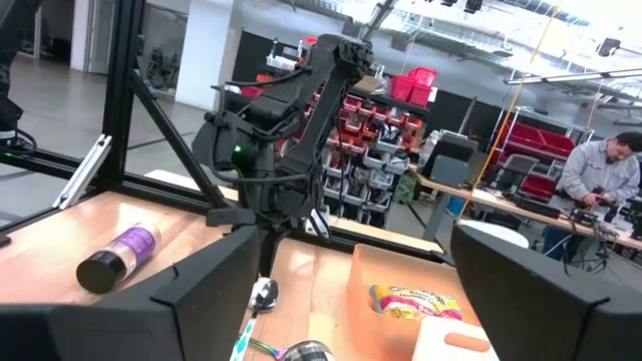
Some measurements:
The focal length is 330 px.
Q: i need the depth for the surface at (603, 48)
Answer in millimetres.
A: 3888
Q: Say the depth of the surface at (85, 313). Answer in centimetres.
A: 4.0
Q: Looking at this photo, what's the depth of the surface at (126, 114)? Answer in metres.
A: 0.596
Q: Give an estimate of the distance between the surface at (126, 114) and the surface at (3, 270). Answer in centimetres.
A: 31.9
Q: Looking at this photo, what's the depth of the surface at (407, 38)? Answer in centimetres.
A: 454.8
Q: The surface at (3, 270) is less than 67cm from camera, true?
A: yep
